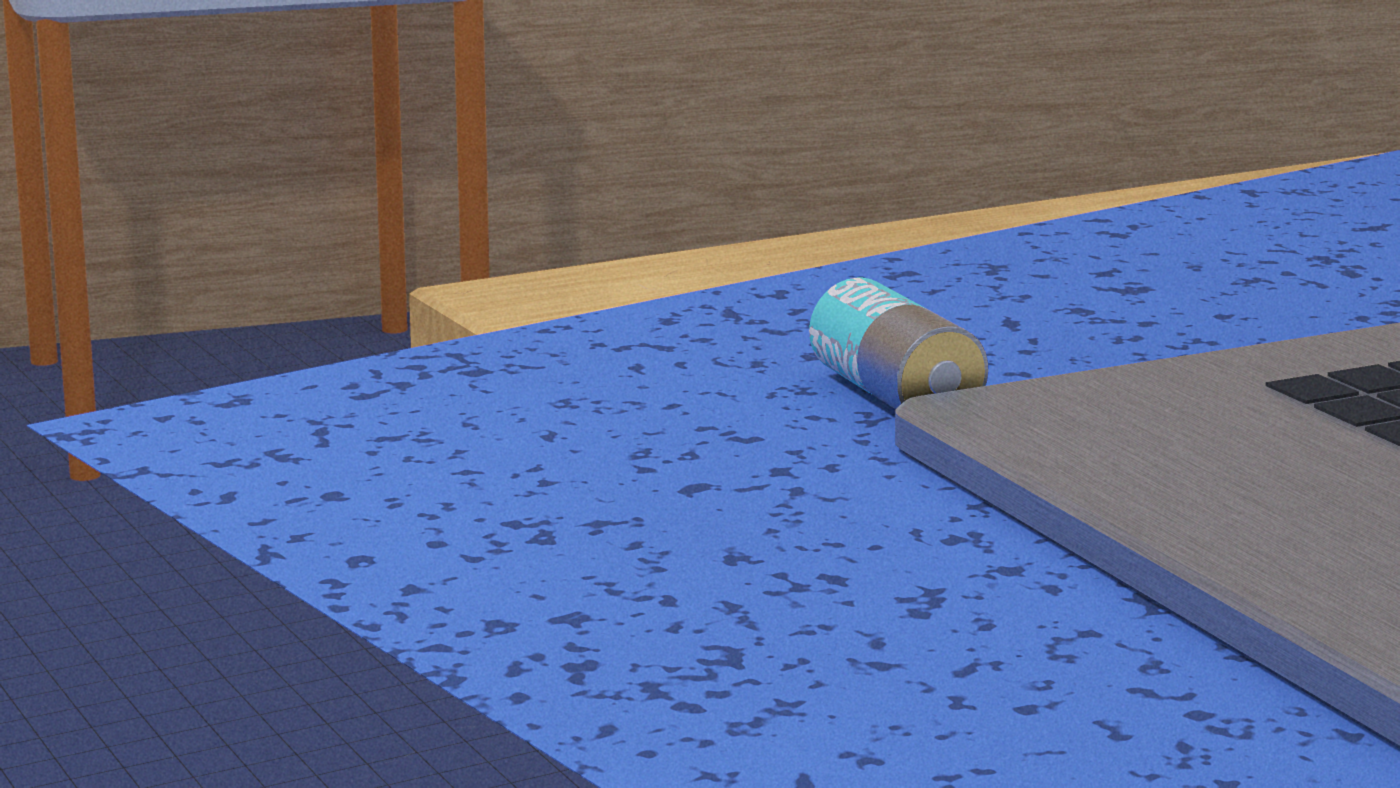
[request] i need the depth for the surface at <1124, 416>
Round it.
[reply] ~0.6 m
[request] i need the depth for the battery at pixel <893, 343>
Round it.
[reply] ~0.7 m
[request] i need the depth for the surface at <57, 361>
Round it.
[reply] ~2.9 m
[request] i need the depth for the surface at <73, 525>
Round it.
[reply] ~2.4 m
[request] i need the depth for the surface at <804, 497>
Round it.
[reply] ~0.6 m
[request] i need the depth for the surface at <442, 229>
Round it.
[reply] ~3.0 m
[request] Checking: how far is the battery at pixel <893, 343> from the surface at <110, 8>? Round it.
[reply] ~1.8 m
